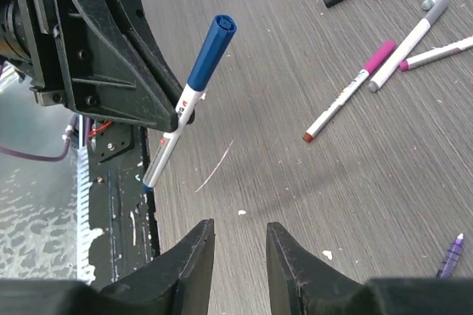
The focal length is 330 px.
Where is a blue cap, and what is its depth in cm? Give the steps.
Location: (223, 27)
Edges: (192, 89), (228, 17)
Span in the image = sqrt((228 - 192)^2 + (89 - 17)^2) = 80 px
Physical span ≈ 4.2 cm
Depth = focal length * physical span / span in the image = 330 * 4.2 / 80 = 17.3 cm
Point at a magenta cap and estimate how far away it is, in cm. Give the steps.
Location: (385, 50)
Edges: (367, 70), (393, 41)
Span in the image = sqrt((393 - 367)^2 + (70 - 41)^2) = 39 px
Physical span ≈ 4.3 cm
Depth = focal length * physical span / span in the image = 330 * 4.3 / 39 = 36.4 cm
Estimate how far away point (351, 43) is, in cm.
39.1
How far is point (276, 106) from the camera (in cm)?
40.6
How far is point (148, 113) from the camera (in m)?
0.210
